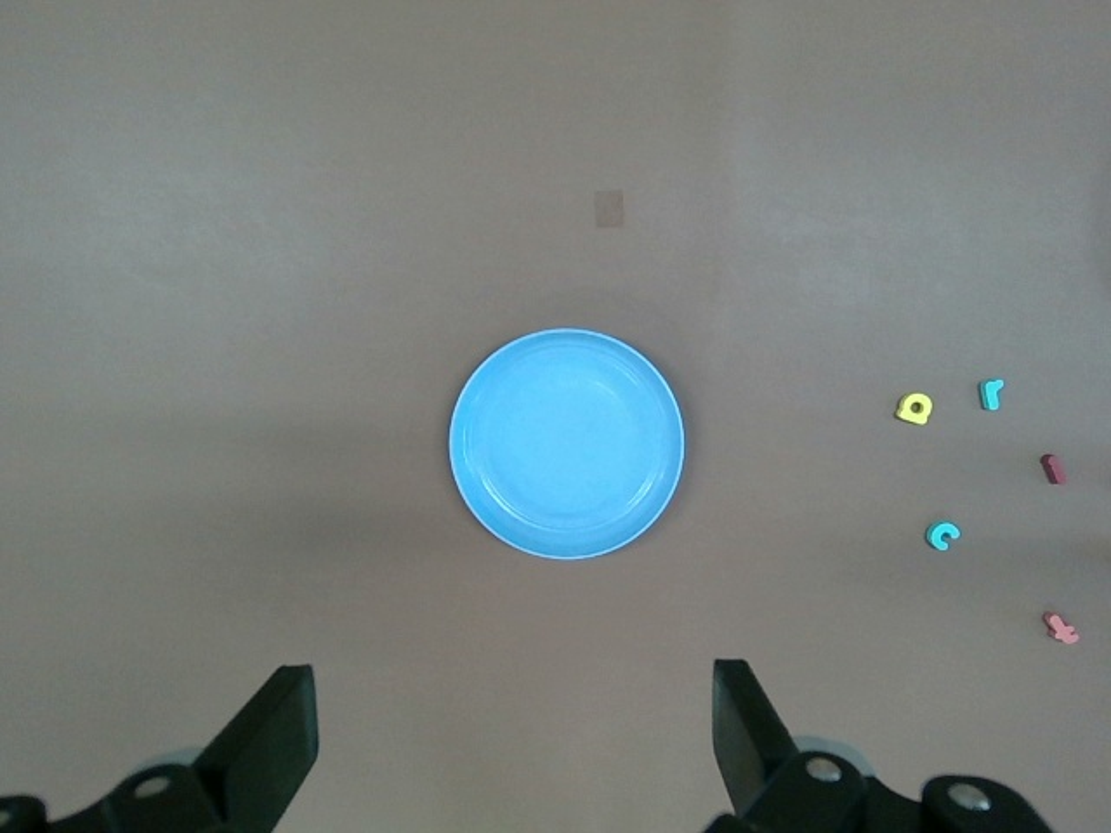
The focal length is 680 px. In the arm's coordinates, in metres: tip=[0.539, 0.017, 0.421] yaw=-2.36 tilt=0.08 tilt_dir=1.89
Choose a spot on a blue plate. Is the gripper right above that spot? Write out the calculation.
Blue plate: pixel (565, 443)
Spot straight below the gripper: (566, 418)
Error right in the picture ≈ -0.001 m
Error up in the picture ≈ -0.022 m
Picture right, in the arm's axes = (cos(yaw), sin(yaw)) = (cos(-2.36), sin(-2.36)) = (-0.710, -0.704)
Picture up, in the arm's axes = (-sin(yaw), cos(yaw)) = (0.704, -0.710)
Move = error right × picture right + error up × picture up = -0.001 × (-0.710, -0.704) + (-0.022) × (0.704, -0.710) = (-0.015, 0.016) m
Goal = tip + move = (0.539, 0.017) + (-0.015, 0.016) = (0.524, 0.033) m
Distance to move = √((-0.015)² + 0.016²) = 0.022 m
Lined up (within 0.02 m)? 0.022 ≥ 0.02, so no
